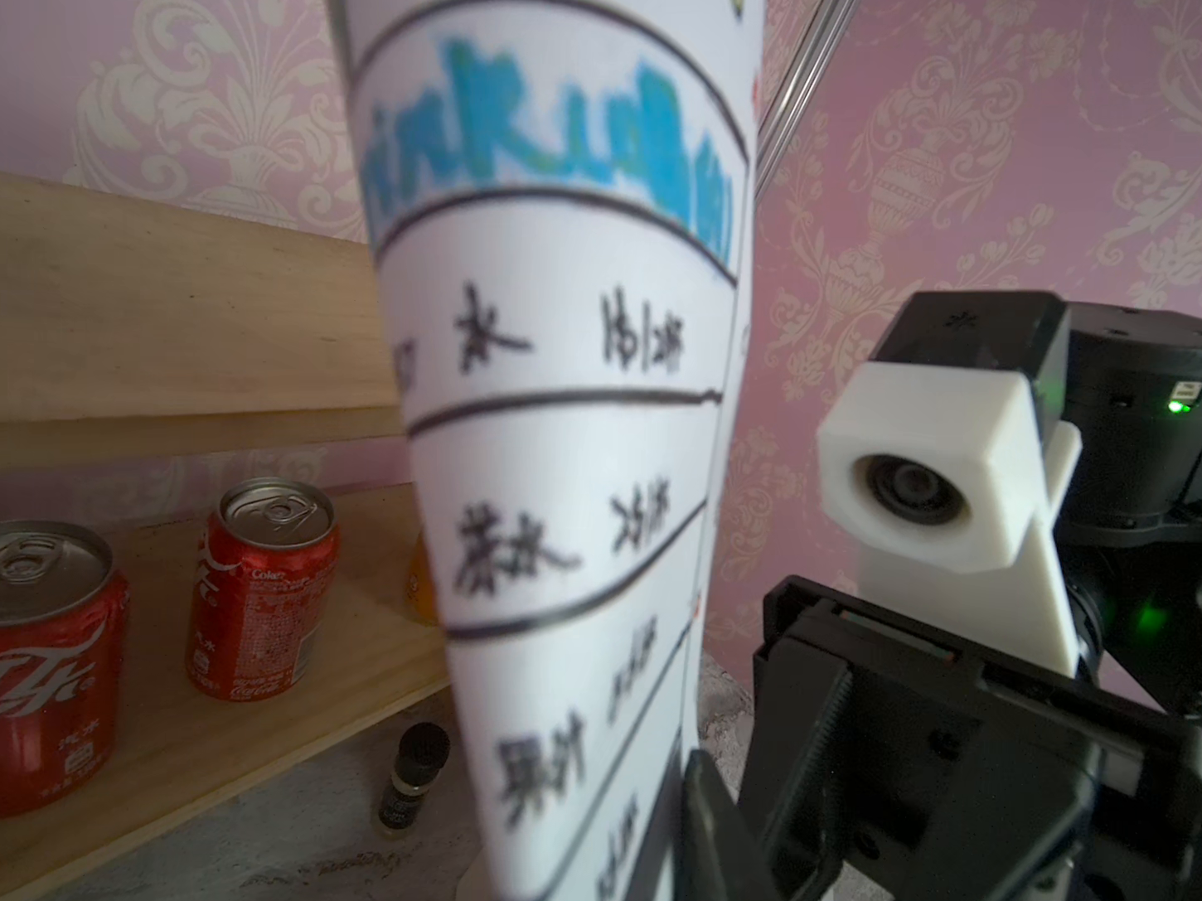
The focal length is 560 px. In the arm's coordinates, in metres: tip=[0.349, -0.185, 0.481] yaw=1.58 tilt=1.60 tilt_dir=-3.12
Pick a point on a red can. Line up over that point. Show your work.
Red can: pixel (11, 605)
Where the gripper would land: (639, 775)
Error right in the picture ≈ -0.194 m
Error up in the picture ≈ 0.103 m
Picture right, in the arm's axes = (cos(yaw), sin(yaw)) = (cos(1.58), sin(1.58)) = (-0.009, 1.000)
Picture up, in the arm's axes = (-sin(yaw), cos(yaw)) = (-1.000, -0.009)
Move = error right * picture right + error up * picture up = -0.194 * (-0.009, 1.000) + 0.103 * (-1.000, -0.009) = (-0.101, -0.195) m
New position = tip + move = (0.349, -0.185) + (-0.101, -0.195) = (0.248, -0.380) m
Distance to move = sqrt((-0.101)^2 + (-0.195)^2) = 0.220 m
Already lined up (within 0.02 m)? 0.220 >= 0.02, so no
